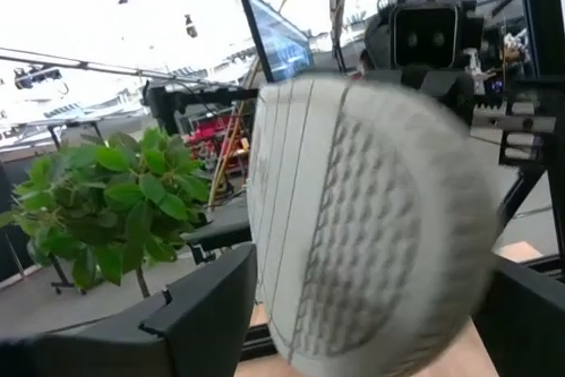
Along the hand's own axes, what displacement gets it to the white shoe near (374, 221)? (Unit: cm) Use signs: + is right and down and forward. (0.1, -2.0, -1.7)
